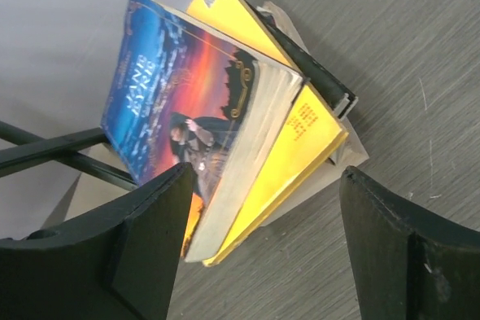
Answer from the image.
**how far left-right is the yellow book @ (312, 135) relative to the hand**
Best guess: 2.9 centimetres right.

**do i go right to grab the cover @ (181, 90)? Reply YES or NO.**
NO

